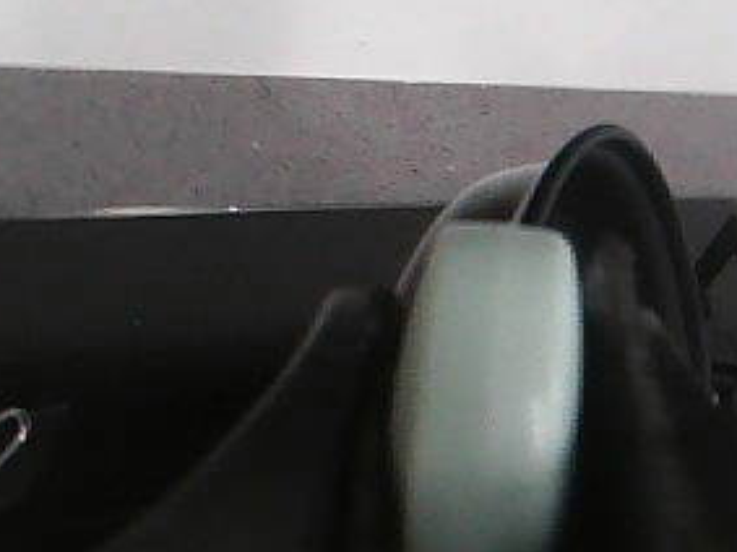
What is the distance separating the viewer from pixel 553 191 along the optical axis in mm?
186

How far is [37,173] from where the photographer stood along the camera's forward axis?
58.0 cm

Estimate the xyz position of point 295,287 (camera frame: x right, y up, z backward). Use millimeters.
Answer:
(-33, -5, -591)

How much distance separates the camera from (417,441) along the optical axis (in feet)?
0.34

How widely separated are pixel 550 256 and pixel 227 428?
420mm

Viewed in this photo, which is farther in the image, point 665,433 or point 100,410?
point 100,410

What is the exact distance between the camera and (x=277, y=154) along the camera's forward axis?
2.138 ft

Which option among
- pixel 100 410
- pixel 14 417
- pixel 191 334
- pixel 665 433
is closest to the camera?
pixel 665 433

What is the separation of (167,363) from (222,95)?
0.19 metres

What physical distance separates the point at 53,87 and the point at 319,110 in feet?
0.46

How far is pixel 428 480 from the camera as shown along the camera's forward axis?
10.2 centimetres

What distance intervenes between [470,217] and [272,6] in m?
0.47

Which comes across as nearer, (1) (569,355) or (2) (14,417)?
(1) (569,355)

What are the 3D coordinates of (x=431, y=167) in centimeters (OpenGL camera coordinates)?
(3.3, 5.8, -69.3)

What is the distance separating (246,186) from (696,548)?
1.831ft

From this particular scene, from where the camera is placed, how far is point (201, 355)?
1.784 feet

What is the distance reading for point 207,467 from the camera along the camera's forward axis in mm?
91

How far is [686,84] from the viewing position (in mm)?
844

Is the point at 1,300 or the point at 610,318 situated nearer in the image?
the point at 610,318

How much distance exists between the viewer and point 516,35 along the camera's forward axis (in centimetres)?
73.7

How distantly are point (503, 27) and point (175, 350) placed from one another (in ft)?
0.97

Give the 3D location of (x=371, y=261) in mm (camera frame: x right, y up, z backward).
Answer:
(1, 7, -622)

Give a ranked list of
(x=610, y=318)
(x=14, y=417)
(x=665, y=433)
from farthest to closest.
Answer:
1. (x=14, y=417)
2. (x=610, y=318)
3. (x=665, y=433)
